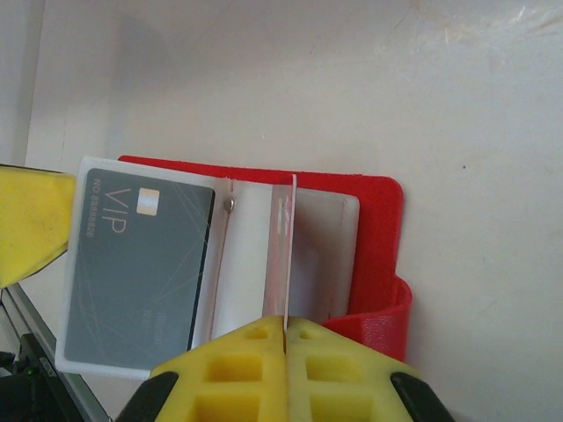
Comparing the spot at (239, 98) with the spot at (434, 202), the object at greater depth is the spot at (239, 98).
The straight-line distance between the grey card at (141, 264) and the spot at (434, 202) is 117 millimeters.
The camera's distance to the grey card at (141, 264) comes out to 147 millimeters.
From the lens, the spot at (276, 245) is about 130 millimeters away.
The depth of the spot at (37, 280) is 416 millimeters.
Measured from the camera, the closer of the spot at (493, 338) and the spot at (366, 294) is the spot at (493, 338).
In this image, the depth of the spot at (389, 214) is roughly 105 millimeters.
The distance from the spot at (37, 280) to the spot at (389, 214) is 460 millimeters.
